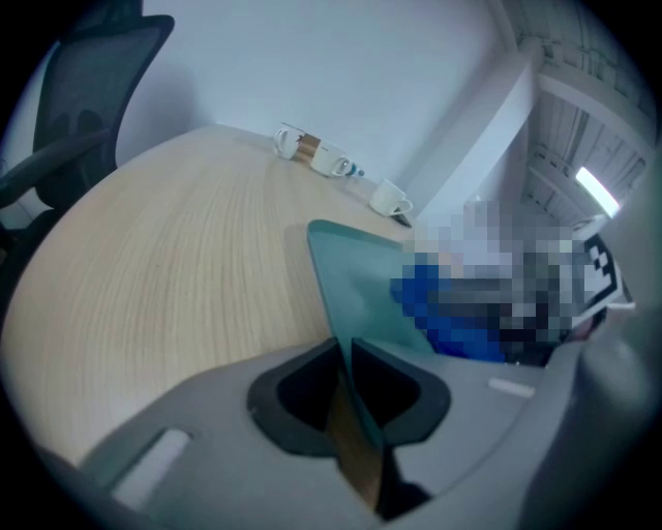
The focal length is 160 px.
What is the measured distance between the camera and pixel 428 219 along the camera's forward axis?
111.0 cm

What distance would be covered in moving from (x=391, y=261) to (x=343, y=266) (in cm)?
10.3

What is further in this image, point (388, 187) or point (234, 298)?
point (388, 187)

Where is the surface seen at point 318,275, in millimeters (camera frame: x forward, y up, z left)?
(149, -11, 16)

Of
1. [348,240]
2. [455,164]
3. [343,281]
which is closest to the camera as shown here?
[343,281]

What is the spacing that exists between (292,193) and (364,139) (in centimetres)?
80.2

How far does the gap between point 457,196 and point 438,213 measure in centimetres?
24.7

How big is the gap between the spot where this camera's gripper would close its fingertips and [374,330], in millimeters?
45

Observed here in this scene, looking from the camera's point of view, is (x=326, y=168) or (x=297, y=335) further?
(x=326, y=168)

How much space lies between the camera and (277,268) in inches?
5.25

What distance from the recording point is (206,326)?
0.075 meters

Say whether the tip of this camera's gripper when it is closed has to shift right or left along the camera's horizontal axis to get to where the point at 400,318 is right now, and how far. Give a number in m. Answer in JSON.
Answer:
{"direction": "right", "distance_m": 0.065}

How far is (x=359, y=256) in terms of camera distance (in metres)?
0.208

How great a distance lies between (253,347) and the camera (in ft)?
0.270

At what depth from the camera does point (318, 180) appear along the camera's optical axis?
15.10 inches

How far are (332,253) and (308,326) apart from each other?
0.099 metres

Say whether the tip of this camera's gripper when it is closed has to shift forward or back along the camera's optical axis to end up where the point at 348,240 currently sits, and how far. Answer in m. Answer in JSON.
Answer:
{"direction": "forward", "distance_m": 0.113}

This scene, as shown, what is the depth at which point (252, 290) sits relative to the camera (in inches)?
4.24

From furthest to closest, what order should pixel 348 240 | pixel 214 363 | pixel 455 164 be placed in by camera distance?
pixel 455 164 → pixel 348 240 → pixel 214 363

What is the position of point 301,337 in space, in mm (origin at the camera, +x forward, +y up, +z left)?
(102, -52, 23)

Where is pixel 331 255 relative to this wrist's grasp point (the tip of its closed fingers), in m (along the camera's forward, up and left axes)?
(0.074, 0.064, 0.011)

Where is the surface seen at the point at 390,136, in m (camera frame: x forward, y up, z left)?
(0.764, 0.782, -0.342)

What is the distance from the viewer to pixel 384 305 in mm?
161

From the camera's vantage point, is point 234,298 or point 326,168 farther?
point 326,168

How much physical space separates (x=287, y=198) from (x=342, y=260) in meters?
0.142

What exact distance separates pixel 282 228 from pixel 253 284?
87 mm

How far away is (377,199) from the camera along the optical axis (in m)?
0.418
